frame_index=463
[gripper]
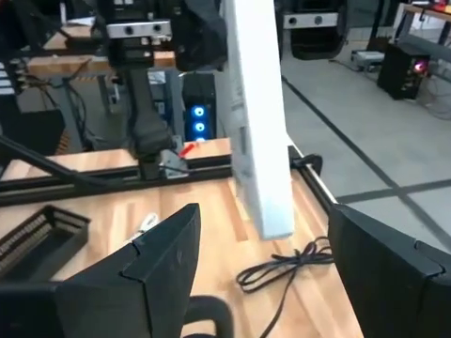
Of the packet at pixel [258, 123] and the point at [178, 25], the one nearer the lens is the packet at pixel [258, 123].
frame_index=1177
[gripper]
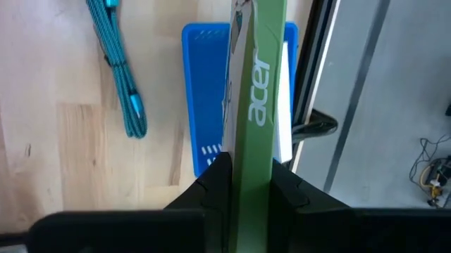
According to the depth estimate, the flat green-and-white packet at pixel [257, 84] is 0.08 metres from the camera.
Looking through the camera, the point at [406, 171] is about 1.92 metres away.
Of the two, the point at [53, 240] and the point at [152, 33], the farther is the point at [152, 33].
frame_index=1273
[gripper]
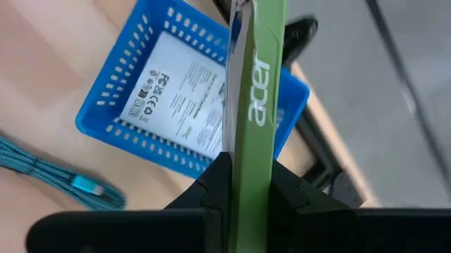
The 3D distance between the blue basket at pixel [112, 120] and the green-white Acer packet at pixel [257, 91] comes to 0.15 metres.
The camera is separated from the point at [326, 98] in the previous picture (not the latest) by 1.37 metres.
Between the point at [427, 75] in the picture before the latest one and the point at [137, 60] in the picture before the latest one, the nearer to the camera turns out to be the point at [137, 60] in the picture before the latest one.
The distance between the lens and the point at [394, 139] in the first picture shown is 2.62 metres.
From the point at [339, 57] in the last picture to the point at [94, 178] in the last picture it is 1.14 metres.
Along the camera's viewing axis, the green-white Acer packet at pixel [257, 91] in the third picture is 0.08 metres out.
